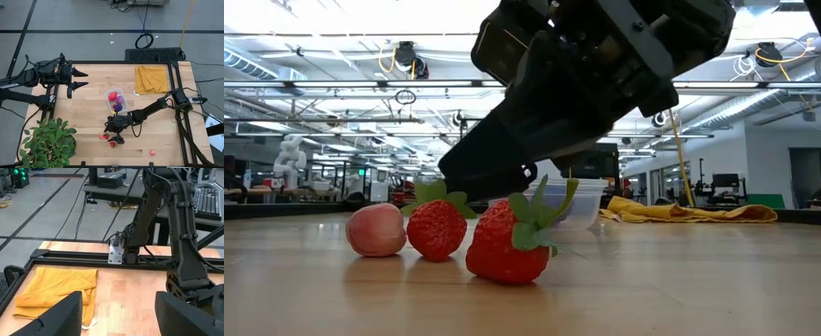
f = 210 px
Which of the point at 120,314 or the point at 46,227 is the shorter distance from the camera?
The point at 120,314.
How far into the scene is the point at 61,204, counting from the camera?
398.5 cm.
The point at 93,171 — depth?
117.2 cm.
